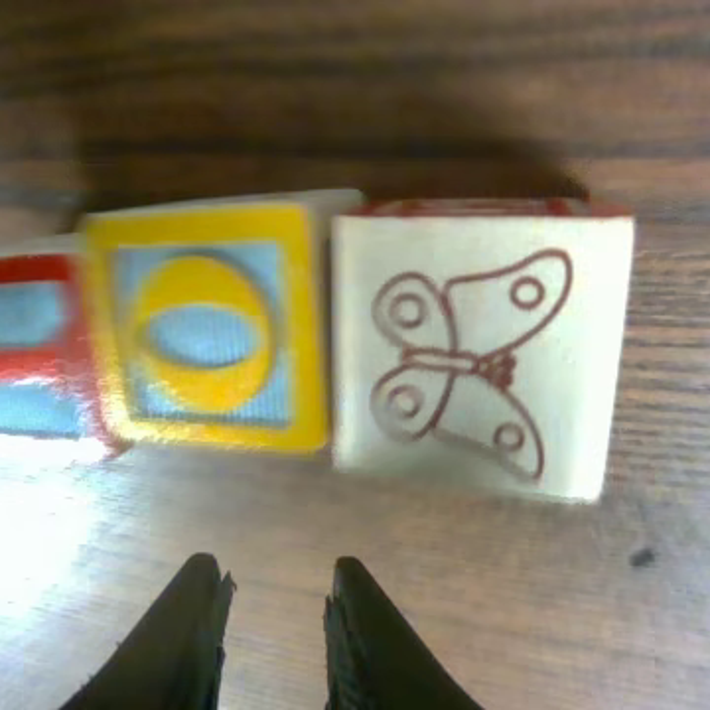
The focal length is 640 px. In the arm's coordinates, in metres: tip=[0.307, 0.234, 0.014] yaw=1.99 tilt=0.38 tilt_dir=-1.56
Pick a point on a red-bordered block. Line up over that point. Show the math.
Red-bordered block: at (42, 365)
Where the gripper would land: (315, 512)
Error right in the picture ≈ -0.031 m
Error up in the picture ≈ 0.034 m
Picture right, in the arm's axes = (cos(yaw), sin(yaw)) = (cos(1.99), sin(1.99)) = (-0.407, 0.913)
Picture up, in the arm's axes = (-sin(yaw), cos(yaw)) = (-0.913, -0.407)
Move = error right × picture right + error up × picture up = -0.031 × (-0.407, 0.913) + 0.034 × (-0.913, -0.407) = (-0.018, -0.042) m
New position = tip + move = (0.307, 0.234) + (-0.018, -0.042) = (0.289, 0.192) m
Length of the move = √((-0.018)² + (-0.042)²) = 0.046 m
Lined up to begin with (within 0.02 m)? 0.046 ≥ 0.02, so no
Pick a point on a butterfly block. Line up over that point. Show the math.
Butterfly block: at (480, 283)
Where the gripper would land: (315, 512)
Error right in the picture ≈ 0.026 m
Error up in the picture ≈ 0.049 m
Picture right, in the arm's axes = (cos(yaw), sin(yaw)) = (cos(1.99), sin(1.99)) = (-0.407, 0.913)
Picture up, in the arm's axes = (-sin(yaw), cos(yaw)) = (-0.913, -0.407)
Move = error right × picture right + error up × picture up = 0.026 × (-0.407, 0.913) + 0.049 × (-0.913, -0.407) = (-0.055, 0.004) m
New position = tip + move = (0.307, 0.234) + (-0.055, 0.004) = (0.252, 0.238) m
Length of the move = √((-0.055)² + 0.004²) = 0.055 m
Lined up to begin with (within 0.02 m)? 0.055 ≥ 0.02, so no
